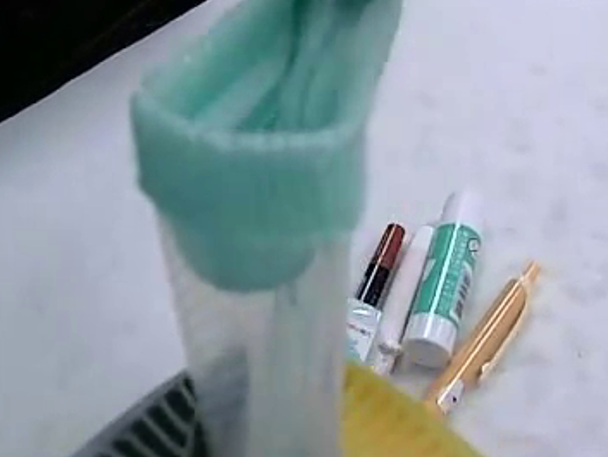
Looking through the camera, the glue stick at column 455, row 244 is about 32.8 centimeters away.
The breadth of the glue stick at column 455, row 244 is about 2.0 centimeters.
